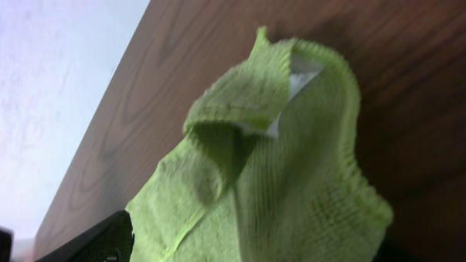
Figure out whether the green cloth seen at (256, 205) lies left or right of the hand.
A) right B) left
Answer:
A) right
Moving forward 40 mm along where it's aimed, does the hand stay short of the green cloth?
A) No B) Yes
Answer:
A) No
